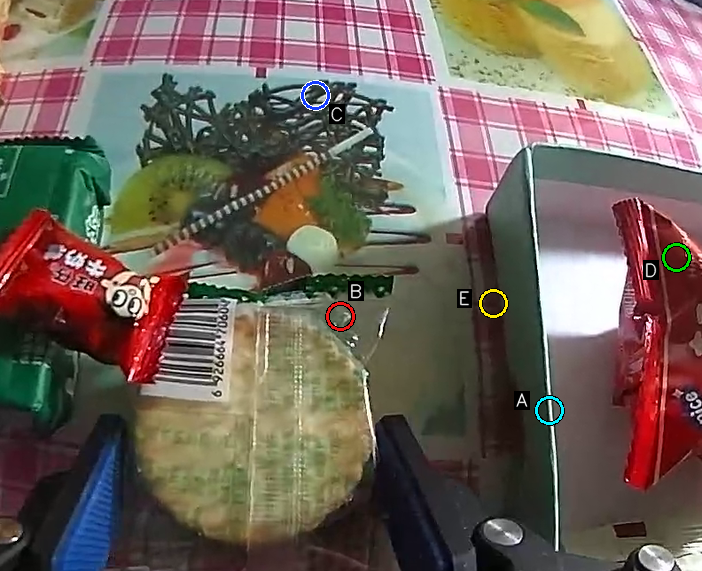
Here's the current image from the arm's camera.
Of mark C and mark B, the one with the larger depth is mark C.
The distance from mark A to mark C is 120 mm.
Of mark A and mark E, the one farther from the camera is mark E.
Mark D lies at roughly 118 mm from the camera.
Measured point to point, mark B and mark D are 87 mm apart.
